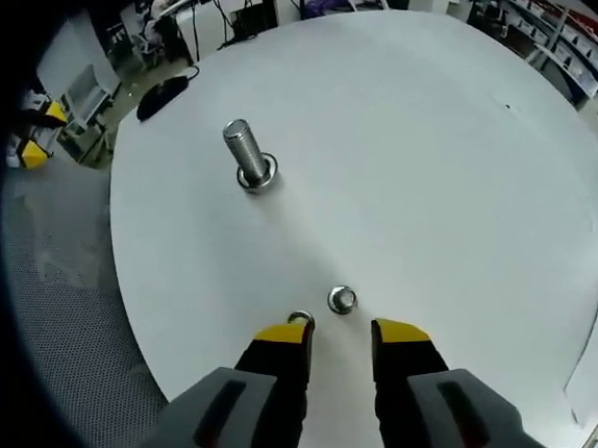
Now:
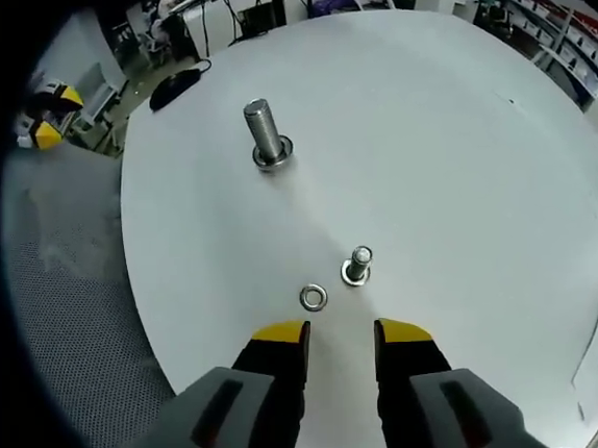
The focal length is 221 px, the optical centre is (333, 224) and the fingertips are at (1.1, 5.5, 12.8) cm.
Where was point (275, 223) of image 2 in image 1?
[262, 246]
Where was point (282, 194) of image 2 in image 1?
[270, 214]
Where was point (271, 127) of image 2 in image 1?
[253, 148]
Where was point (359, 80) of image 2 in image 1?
[350, 87]
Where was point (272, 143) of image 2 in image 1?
[256, 164]
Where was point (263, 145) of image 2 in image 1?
[246, 166]
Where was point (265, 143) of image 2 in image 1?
[248, 164]
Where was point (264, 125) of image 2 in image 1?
[245, 147]
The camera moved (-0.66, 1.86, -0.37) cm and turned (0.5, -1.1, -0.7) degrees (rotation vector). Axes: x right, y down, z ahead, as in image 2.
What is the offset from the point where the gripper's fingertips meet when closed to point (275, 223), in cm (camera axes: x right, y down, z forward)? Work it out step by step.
Match in image 1: (262, 246)
Lens distortion: small
Corrected for the turn = (262, 246) rotated by (-0.5, 1.1, 0.7) degrees = (266, 247)
Shift in y = 247 - 223 = 24 px
Pixels from centre = 247 - 224 = 23 px
Depth = (focal length * move down - pixels from centre * move ahead) / shift = (221 * 1.86 - 23 * (-0.37)) / 24 = (411.06 - (-8.51)) / 24 = 419.57 / 24 = 17.5 cm
Right of the camera = (x - centre x) * depth / focal length = (275 - 333) * 17.5 / 221 = -4.6 cm
Down from the camera = (y - centre y) * depth / focal length = (223 - 224) * 17.5 / 221 = -0.1 cm
From the fingertips = (right, down, depth) - fingertips = (-4.6, -0.1, 17.5) - (1.1, 5.5, 12.8) = (-5.7, -5.6, 4.7) cm
Would the fingertips close on that exact spot? no
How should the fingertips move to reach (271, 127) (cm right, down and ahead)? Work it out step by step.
Match in image 1: (253, 148)
Lens distortion: too large to triangulate
Depth ≈ 14.8 cm
Right of the camera ≈ -4.6 cm
Down from the camera ≈ -7.2 cm
From the fingertips = (right, down, depth) - fingertips = (-4.6, -7.2, 14.8) - (1.1, 5.5, 12.8) = (-5.7, -12.7, 2.0) cm
Would the fingertips close on that exact spot? no
